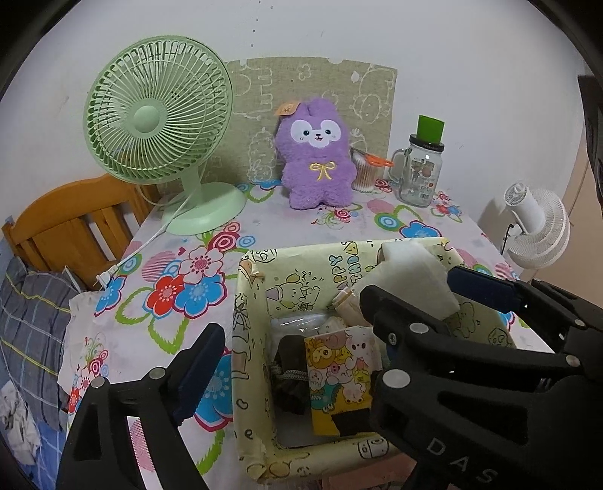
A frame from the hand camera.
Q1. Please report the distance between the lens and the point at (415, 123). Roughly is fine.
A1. approximately 17 inches

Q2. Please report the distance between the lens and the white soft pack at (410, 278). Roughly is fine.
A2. approximately 6 inches

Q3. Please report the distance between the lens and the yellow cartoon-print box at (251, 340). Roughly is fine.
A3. approximately 5 inches

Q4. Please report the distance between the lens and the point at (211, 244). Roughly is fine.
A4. approximately 14 inches

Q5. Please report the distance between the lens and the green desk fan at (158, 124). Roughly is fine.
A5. approximately 8 inches

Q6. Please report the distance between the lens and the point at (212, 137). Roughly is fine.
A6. approximately 10 inches

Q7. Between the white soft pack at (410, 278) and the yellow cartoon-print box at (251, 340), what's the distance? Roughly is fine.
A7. approximately 5 inches

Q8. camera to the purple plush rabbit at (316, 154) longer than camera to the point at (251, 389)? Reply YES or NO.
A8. YES

